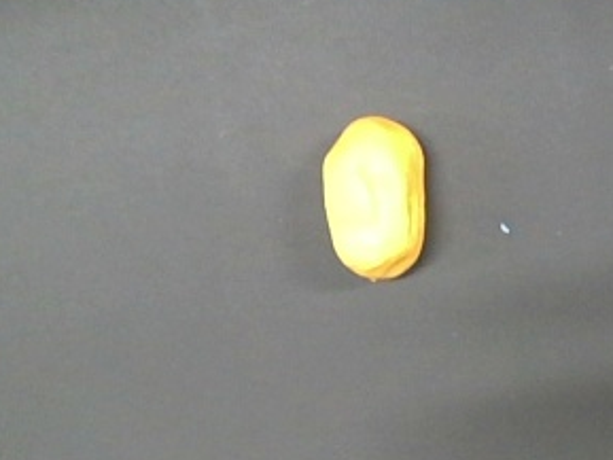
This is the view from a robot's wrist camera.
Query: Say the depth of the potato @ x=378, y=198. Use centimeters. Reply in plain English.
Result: Seen from the camera, the potato @ x=378, y=198 lies at a depth of 45.7 cm.
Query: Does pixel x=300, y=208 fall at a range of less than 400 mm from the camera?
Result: No.
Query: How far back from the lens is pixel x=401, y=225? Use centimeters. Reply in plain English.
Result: Seen from the camera, pixel x=401, y=225 lies at a depth of 46.0 cm.
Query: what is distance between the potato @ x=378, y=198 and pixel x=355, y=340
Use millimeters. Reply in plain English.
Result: Going straight from the potato @ x=378, y=198 to pixel x=355, y=340 covers 111 mm.
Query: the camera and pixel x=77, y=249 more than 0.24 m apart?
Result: Yes.
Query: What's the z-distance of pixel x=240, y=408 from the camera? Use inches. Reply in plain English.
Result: The estimated depth of pixel x=240, y=408 from the camera is 21.3 in.
